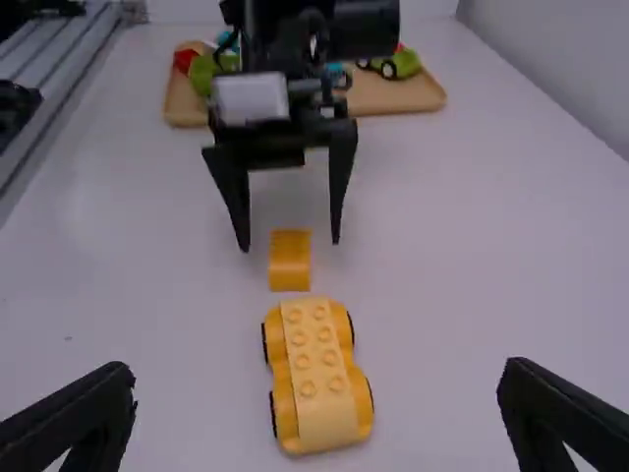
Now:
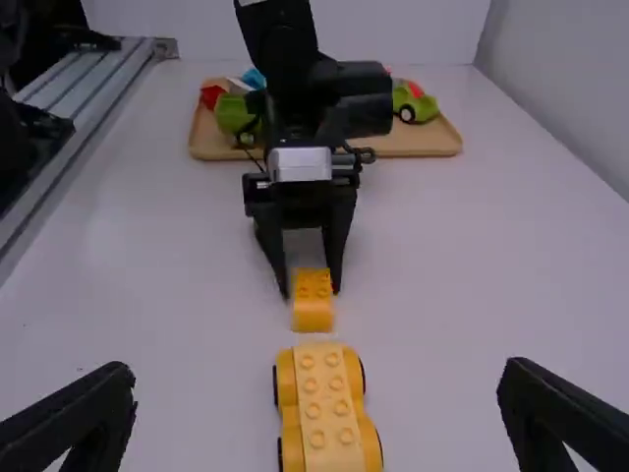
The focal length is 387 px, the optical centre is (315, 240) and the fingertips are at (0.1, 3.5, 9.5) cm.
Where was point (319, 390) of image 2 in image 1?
[308, 342]
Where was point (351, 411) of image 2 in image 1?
[340, 360]
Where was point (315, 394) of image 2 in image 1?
[304, 346]
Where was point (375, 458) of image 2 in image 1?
[366, 404]
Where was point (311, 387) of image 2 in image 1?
[299, 340]
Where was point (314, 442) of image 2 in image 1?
[305, 392]
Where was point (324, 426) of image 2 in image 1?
[313, 376]
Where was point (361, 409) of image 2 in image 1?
[350, 358]
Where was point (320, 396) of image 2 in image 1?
[309, 348]
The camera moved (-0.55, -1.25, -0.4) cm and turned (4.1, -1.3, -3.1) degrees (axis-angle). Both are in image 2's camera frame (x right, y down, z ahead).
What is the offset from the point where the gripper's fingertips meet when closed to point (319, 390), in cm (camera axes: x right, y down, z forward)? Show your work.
In image 1: (308, 342)
Lens distortion: small, but the parallax is too slight for a reliable depth
Depth by eye ≈ 23.1 cm
Right of the camera = (x − centre x) × depth / focal length = (319 − 315) × 23.1 / 387 = 0.2 cm
Down from the camera = (y − centre y) × depth / focal length = (390 − 240) × 23.1 / 387 = 9.0 cm
Offset = (right, down, depth) − fingertips = (0.2, 9.0, 23.1) − (0.1, 3.5, 9.5) = (0.1, 5.5, 13.6) cm
Between the fingers? no
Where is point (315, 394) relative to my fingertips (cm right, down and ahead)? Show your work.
In image 1: (304, 346)
Lens distortion: small, but the parallax is too slight for a reliable depth
Depth by eye ≈ 23.0 cm
Right of the camera = (x − centre x) × depth / focal length = (315 − 315) × 23.0 / 387 = 0.0 cm
Down from the camera = (y − centre y) × depth / focal length = (394 − 240) × 23.0 / 387 = 9.2 cm
Offset = (right, down, depth) − fingertips = (0.0, 9.2, 23.0) − (0.1, 3.5, 9.5) = (-0.1, 5.7, 13.5) cm
Between the fingers? no
